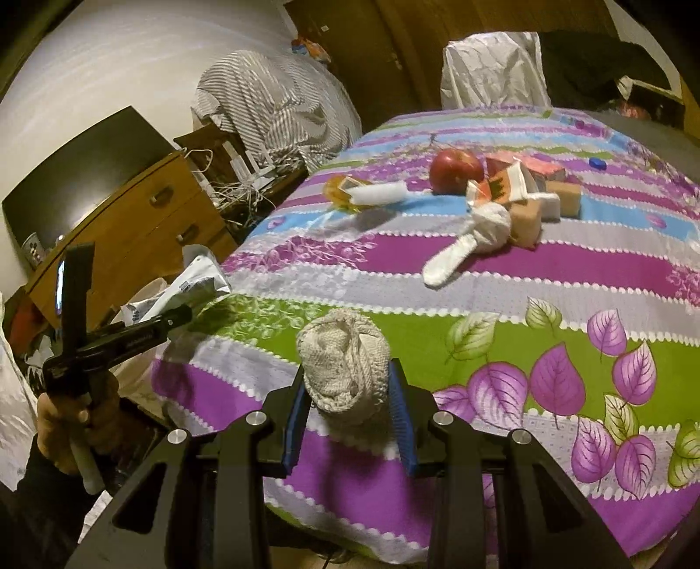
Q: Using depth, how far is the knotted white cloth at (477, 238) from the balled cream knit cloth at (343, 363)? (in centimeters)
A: 17.1 cm
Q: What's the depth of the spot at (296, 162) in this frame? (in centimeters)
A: 128.4 cm
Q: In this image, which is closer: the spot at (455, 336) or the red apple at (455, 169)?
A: the spot at (455, 336)
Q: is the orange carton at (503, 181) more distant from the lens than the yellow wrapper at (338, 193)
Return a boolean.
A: false
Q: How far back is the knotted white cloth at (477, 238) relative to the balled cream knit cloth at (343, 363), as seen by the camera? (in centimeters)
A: 10.6 cm
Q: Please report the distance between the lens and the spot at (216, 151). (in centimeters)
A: 126.4 cm
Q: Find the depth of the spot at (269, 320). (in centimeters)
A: 25.4 cm
